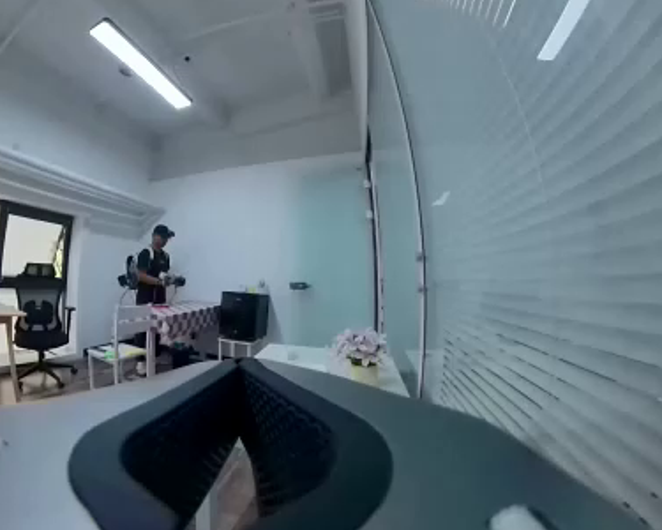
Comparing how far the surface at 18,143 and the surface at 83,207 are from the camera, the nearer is the surface at 18,143.
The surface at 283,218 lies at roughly 3.04 m from the camera.
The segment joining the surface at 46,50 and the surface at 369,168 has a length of 3.80 m.
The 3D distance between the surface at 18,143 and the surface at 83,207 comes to 1.14 m.
